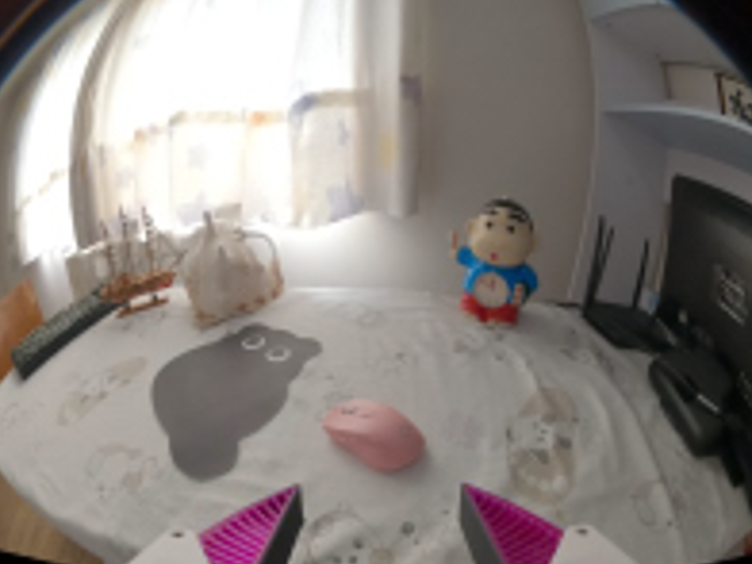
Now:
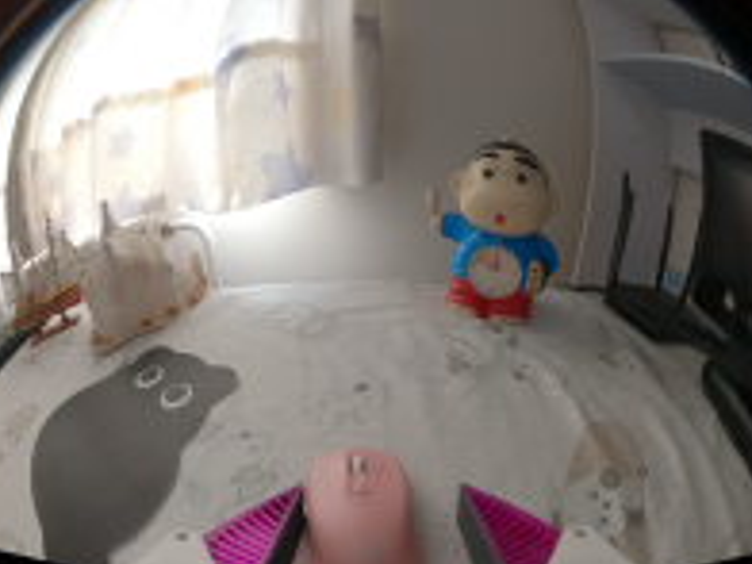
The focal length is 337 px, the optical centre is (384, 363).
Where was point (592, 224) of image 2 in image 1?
[586, 252]
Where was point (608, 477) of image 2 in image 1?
[547, 417]
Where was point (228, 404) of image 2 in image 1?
[316, 360]
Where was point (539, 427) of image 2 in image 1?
[506, 386]
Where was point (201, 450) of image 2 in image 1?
[302, 383]
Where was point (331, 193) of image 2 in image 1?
[378, 219]
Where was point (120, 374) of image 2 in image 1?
[227, 339]
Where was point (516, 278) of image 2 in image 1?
[505, 295]
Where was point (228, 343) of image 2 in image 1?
[309, 325]
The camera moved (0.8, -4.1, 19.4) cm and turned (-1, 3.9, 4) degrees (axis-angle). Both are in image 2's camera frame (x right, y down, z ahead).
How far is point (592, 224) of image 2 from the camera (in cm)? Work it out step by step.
In image 1: (586, 252)
Lens distortion: too large to triangulate
Depth ≈ 59.7 cm
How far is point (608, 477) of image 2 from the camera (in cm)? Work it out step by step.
In image 1: (547, 417)
Lens distortion: too large to triangulate
Depth ≈ 20.9 cm
